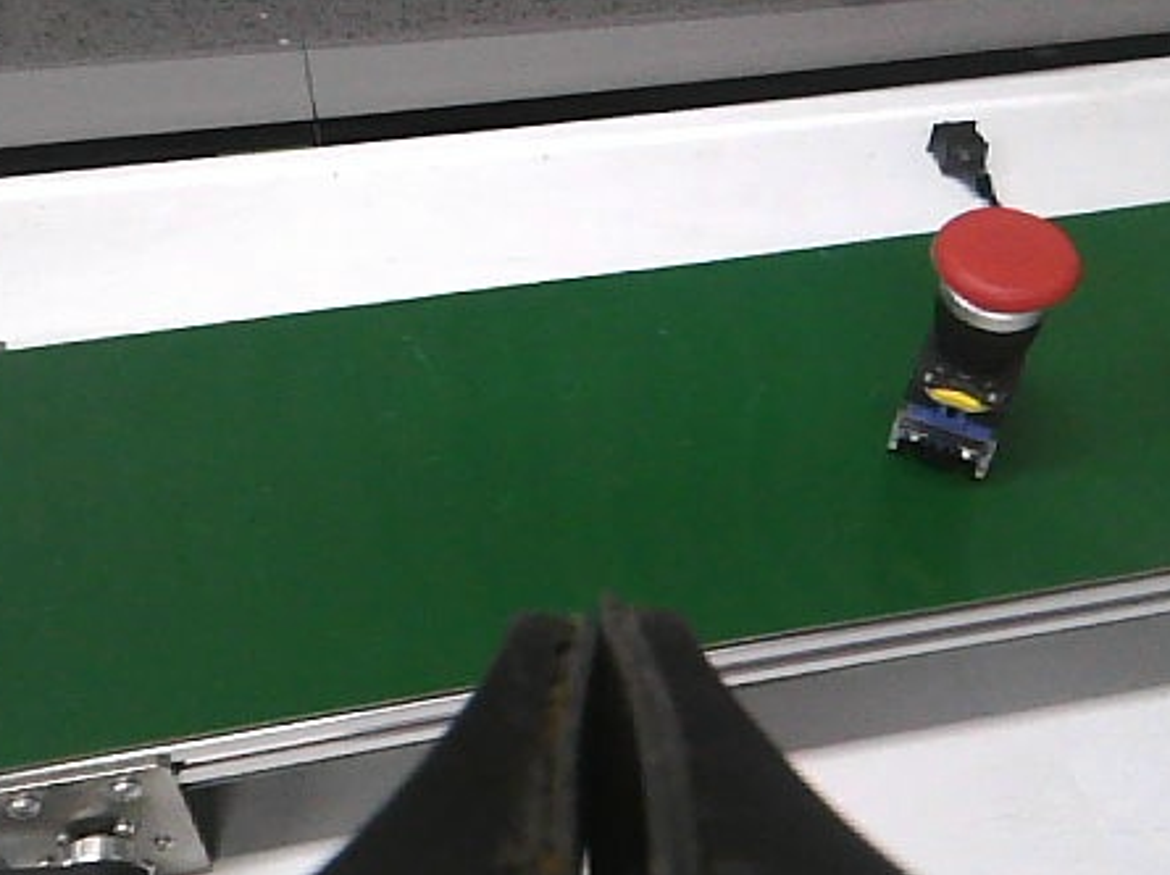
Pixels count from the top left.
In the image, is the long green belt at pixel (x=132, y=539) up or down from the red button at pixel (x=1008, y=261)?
down
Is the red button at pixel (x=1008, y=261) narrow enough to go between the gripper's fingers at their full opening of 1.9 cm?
Nope.
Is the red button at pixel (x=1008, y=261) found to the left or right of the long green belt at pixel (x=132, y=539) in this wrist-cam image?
right
